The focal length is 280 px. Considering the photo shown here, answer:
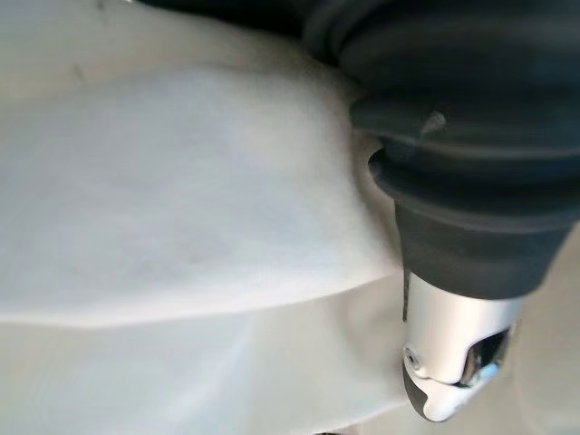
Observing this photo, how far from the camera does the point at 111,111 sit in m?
0.076

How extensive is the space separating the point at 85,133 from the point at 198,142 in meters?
0.031

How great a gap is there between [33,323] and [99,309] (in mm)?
22

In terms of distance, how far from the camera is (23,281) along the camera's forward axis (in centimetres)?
7.1

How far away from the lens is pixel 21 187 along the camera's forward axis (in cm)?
7.4

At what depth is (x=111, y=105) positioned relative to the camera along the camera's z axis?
7.6cm

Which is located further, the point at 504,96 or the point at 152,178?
the point at 152,178

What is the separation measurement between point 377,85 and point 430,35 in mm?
15

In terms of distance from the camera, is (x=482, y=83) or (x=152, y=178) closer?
(x=482, y=83)

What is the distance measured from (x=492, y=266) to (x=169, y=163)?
0.279ft

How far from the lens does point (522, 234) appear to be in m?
0.061

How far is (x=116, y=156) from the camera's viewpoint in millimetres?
76

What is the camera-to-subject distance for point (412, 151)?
62mm

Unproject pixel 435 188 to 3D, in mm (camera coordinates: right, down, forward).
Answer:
(30, -10, 61)

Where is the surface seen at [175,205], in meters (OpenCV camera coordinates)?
(-0.032, -0.008, 0.075)

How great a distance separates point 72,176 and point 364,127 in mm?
77

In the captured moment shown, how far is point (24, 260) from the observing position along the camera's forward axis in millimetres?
72

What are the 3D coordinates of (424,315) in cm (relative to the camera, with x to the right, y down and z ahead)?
(3.8, 2.5, 8.5)

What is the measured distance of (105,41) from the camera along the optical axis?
7.5 cm

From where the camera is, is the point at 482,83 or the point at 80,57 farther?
the point at 80,57

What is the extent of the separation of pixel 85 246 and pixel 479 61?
3.83 inches
